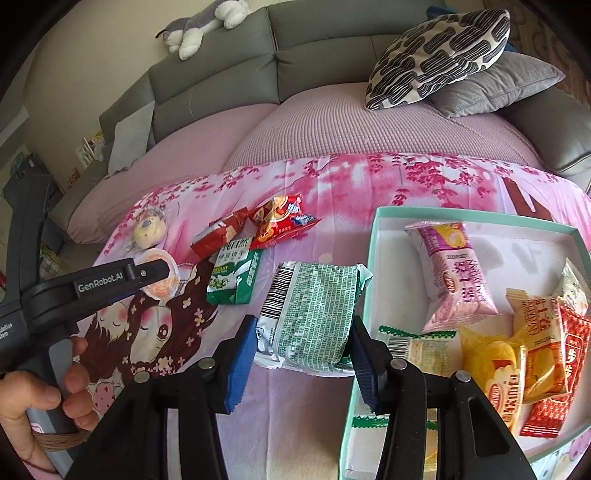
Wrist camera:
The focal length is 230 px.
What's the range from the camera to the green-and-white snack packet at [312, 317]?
10.9 cm

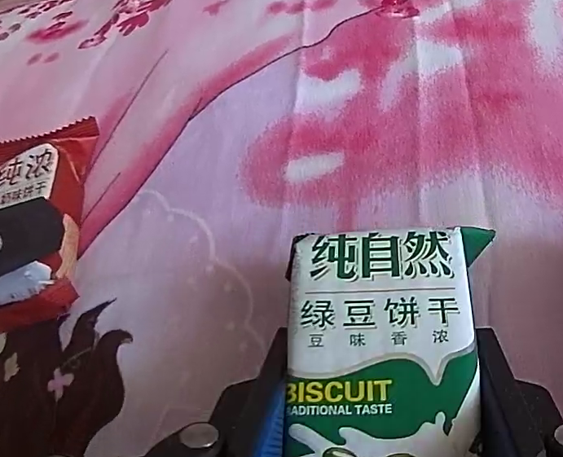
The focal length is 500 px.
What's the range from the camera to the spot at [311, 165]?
16.6 cm

